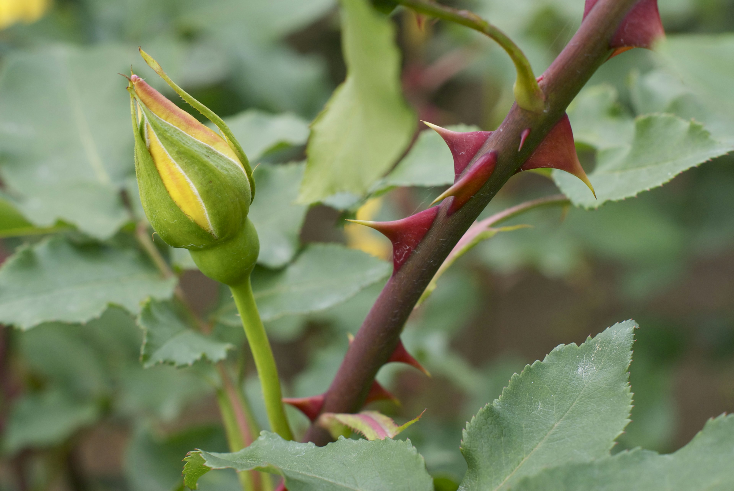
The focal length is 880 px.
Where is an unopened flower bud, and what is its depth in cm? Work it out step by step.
Location: (186, 174)
Edge pixels: (135, 75), (220, 242)
Size in pixels = sqrt((220 - 135)**2 + (242 - 75)**2) = 187 px
Physical size ~ 2.5 cm
Depth = focal length * physical size / size in pixels = 880 * 2.5 / 187 = 11.8 cm
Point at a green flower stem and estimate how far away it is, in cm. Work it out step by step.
Location: (262, 358)
Edge pixels: (240, 283), (285, 439)
Size in pixels = sqrt((285 - 240)**2 + (439 - 283)**2) = 162 px
Physical size ~ 2.5 cm
Depth = focal length * physical size / size in pixels = 880 * 2.5 / 162 = 13.6 cm
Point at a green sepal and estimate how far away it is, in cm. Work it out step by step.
Location: (164, 201)
Edge pixels: (130, 101), (187, 247)
Size in pixels = sqrt((187 - 130)**2 + (247 - 101)**2) = 157 px
Physical size ~ 2.1 cm
Depth = focal length * physical size / size in pixels = 880 * 2.1 / 157 = 11.8 cm
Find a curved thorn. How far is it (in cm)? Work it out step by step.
Location: (403, 233)
Edge pixels: (347, 220), (435, 217)
Size in pixels = sqrt((435 - 347)**2 + (220 - 217)**2) = 88 px
Physical size ~ 1.3 cm
Depth = focal length * physical size / size in pixels = 880 * 1.3 / 88 = 13.0 cm
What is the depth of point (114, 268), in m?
0.178
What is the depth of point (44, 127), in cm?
21.1
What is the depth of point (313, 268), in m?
0.172
